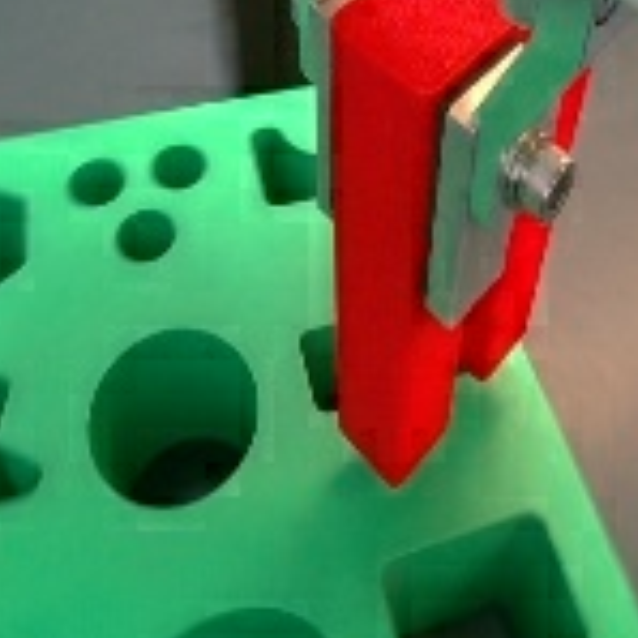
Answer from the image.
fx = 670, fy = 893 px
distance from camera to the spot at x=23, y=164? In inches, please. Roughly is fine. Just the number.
11
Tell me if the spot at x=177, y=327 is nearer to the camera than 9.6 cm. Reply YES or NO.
NO
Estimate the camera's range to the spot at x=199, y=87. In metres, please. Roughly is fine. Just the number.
0.39
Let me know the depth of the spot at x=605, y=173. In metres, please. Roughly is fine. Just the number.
0.36
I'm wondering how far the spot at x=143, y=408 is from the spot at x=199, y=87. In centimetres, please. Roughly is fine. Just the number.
19
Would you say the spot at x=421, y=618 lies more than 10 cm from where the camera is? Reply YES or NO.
YES
